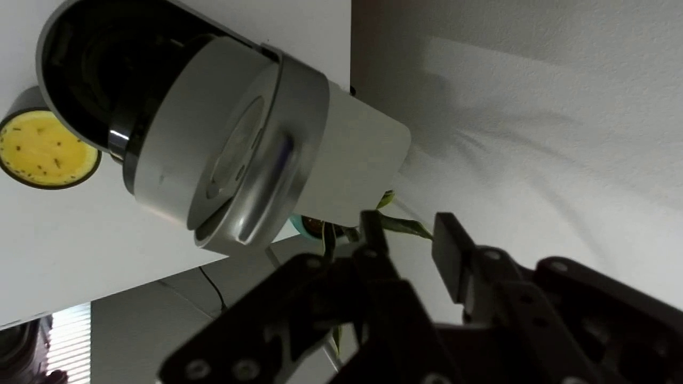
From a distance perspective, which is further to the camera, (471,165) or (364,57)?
(364,57)

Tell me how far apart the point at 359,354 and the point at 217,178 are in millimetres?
122

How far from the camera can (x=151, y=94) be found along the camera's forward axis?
6.59 inches

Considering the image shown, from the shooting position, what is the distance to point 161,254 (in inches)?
24.84

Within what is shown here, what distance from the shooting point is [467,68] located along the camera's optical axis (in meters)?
0.684

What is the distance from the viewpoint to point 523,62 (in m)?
0.587

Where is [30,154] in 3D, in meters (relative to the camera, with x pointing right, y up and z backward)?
(-0.316, 0.040, -0.399)

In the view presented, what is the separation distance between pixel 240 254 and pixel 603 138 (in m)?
0.528

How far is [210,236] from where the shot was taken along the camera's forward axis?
0.593 ft

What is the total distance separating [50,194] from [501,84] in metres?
0.674

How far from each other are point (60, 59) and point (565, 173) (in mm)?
621

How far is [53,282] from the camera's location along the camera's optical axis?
56.7 cm

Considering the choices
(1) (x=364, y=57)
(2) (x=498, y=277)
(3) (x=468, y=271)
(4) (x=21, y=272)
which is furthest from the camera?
(1) (x=364, y=57)

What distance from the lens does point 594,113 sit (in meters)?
0.519

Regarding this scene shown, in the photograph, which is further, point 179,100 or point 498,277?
point 179,100

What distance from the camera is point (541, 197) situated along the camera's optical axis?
645 mm

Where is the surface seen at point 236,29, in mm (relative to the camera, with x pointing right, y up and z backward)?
(-141, 221, -525)

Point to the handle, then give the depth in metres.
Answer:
(291, 165), 0.167 metres
